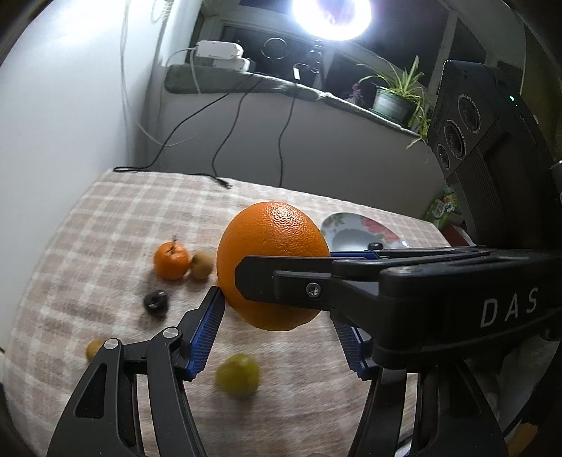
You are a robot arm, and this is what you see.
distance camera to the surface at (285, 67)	41.2 inches
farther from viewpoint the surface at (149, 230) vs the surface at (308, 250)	the surface at (149, 230)
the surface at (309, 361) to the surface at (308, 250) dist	4.9 inches
